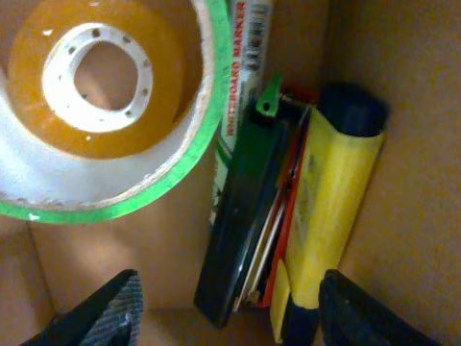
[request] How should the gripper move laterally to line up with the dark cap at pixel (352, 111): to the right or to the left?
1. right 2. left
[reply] 1
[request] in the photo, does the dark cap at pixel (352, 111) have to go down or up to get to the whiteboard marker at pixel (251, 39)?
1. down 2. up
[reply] 2
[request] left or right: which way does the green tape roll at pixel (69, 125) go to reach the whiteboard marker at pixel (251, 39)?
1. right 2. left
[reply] 1
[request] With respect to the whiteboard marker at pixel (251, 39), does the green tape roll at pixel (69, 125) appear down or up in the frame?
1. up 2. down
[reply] 2
